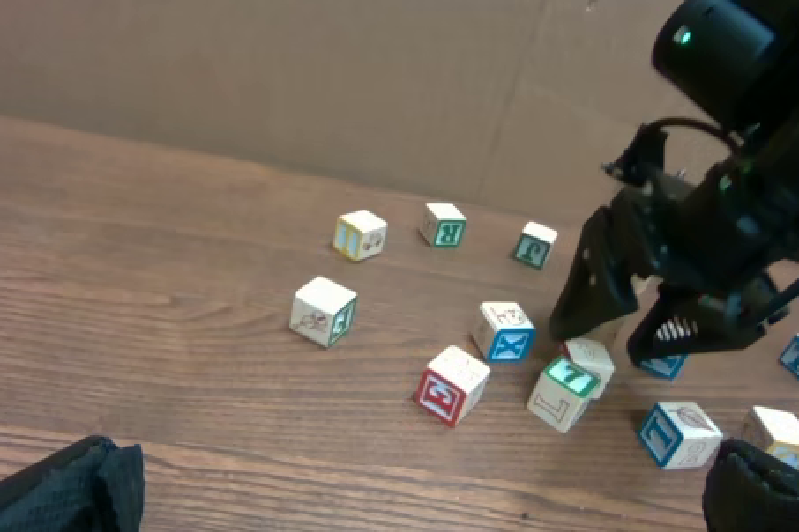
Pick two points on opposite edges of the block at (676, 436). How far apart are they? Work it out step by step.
Real span: about 4.3 cm
Edges: (654, 459), (703, 410)
Span in pixels = sqrt((703 - 654)^2 + (459 - 410)^2) = 69 px
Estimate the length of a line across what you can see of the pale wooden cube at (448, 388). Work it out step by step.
Real span: about 4.0 cm
Edges: (433, 412), (470, 357)
Span in pixels = sqrt((470 - 433)^2 + (412 - 357)^2) = 66 px
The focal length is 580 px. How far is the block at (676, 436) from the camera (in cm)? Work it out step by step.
Distance from the camera = focal length * real span / span in pixels = 580 * 4.3 / 69 = 36.1 cm
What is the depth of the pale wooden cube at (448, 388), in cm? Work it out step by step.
Distance from the camera = focal length * real span / span in pixels = 580 * 4.0 / 66 = 35.2 cm
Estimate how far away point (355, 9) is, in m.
0.536
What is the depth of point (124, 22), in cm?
54.1
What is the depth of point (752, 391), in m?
0.444
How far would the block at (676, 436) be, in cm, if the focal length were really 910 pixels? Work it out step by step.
Distance from the camera = focal length * real span / span in pixels = 910 * 4.3 / 69 = 56.7 cm
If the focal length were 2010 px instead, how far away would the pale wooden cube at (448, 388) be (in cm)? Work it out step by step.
Distance from the camera = focal length * real span / span in pixels = 2010 * 4.0 / 66 = 121.8 cm
